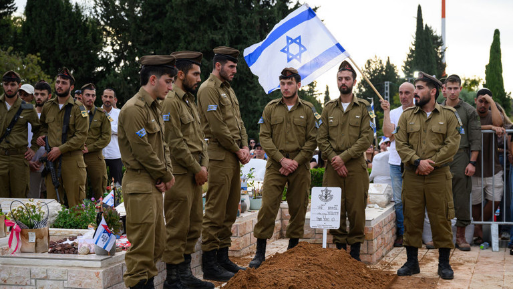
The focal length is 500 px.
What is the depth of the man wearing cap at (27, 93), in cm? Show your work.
Endpoints: (27, 83), (27, 102)
True size ≈ 30.6 cm
Apparent size = 102 − 83 = 19 px
Distance = focal length × true size / apparent size = 500 × 30.6 / 19 = 805.3 cm
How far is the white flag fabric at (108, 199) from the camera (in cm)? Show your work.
Endpoints: (111, 190), (111, 206)
True size ≈ 17.7 cm
Apparent size = 206 − 190 = 16 px
Distance = focal length × true size / apparent size = 500 × 17.7 / 16 = 553.1 cm
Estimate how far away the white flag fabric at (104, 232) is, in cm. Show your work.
Endpoints: (104, 219), (93, 243)
True size ≈ 23.3 cm
Apparent size = √((104 − 93)² + (243 − 219)²) = 26 px
Distance = focal length × true size / apparent size = 500 × 23.3 / 26 = 448.1 cm
